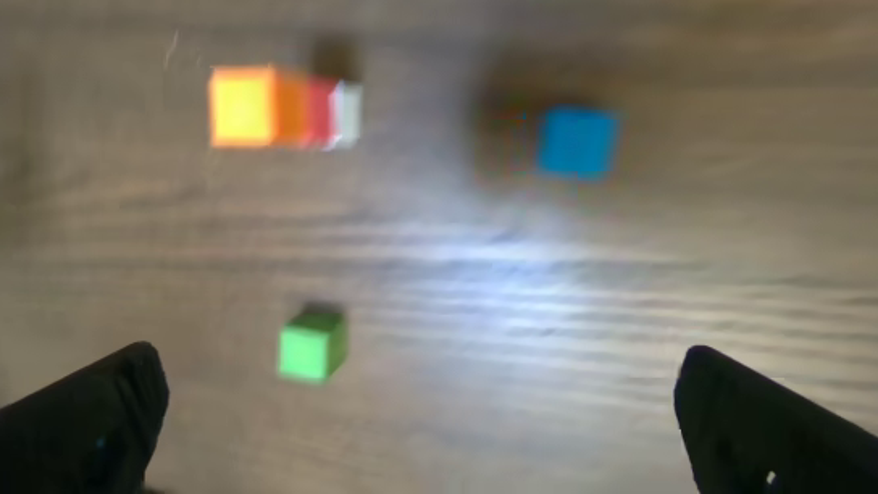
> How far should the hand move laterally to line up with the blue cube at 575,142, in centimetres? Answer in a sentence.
The lateral move that lines the hand up with the blue cube at 575,142 is 5.9 centimetres right.
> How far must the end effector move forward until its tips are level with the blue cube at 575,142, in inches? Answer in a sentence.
Projected onto the approach axis, the distance from the fingertips to the blue cube at 575,142 comes to 5.0 inches.
